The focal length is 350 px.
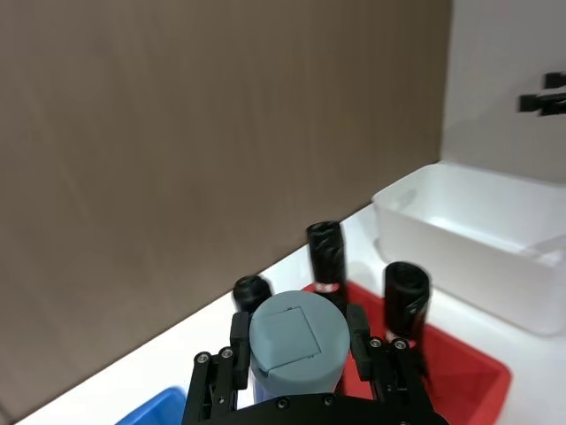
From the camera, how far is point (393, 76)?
0.720m

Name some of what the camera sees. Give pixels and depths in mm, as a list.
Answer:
- lid (298, 348): 168 mm

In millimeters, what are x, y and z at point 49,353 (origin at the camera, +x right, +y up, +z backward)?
(-299, -186, -441)

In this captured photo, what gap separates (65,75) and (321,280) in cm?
36.8

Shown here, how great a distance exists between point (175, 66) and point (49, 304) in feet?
1.093

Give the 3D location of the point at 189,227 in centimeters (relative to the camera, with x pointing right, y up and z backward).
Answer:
(-14.1, -2.8, -51.8)

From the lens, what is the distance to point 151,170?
0.458 m

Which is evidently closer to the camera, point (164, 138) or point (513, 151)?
point (164, 138)

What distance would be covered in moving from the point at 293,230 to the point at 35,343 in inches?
16.54

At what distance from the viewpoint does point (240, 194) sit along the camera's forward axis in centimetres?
56.1

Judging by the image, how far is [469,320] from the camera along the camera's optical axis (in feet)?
1.568

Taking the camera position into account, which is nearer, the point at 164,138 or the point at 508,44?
the point at 164,138

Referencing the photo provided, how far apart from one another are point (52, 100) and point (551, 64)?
0.853m

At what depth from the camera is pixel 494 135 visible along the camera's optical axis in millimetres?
815

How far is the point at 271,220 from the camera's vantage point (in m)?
0.619

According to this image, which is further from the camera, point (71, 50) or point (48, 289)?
point (48, 289)

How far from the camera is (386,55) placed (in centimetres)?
68.4

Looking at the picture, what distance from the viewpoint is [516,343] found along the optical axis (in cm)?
43.8
